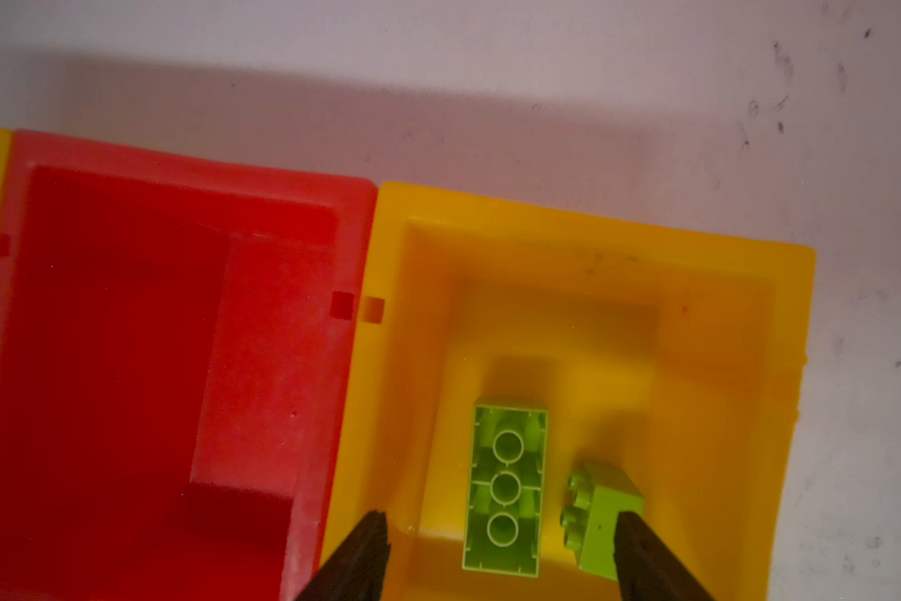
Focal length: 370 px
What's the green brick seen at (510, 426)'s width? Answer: Approximately 3.0 cm.
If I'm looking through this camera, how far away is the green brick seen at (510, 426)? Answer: Approximately 15.1 cm.
